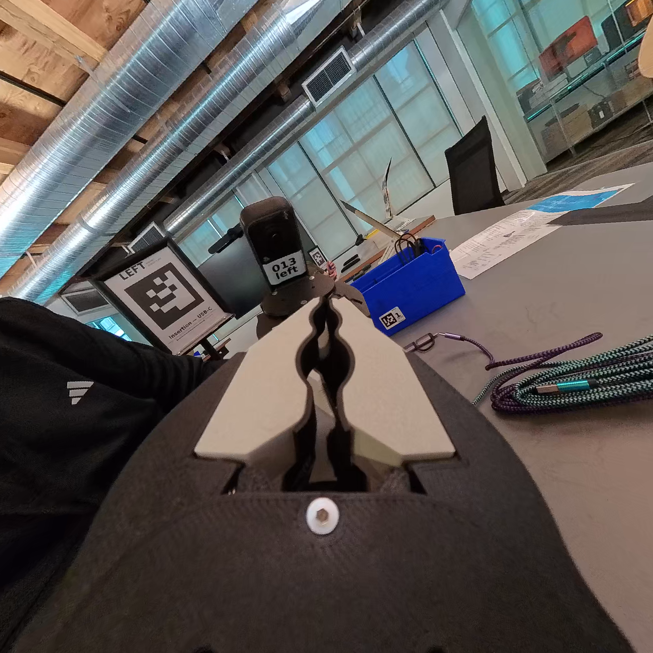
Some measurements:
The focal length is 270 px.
depth to the surface at (12, 275): 12 feet.
the surface at (28, 47) observed depth: 7 feet.
nearest pick (the surface at (443, 204), the surface at (650, 351)): The surface at (650, 351).
camera-to-surface at (134, 111) distance: 8 feet.
the surface at (419, 385) distance from the surface at (12, 275): 18 feet.
which farther the surface at (101, 274) vs the surface at (419, 385): The surface at (101, 274).
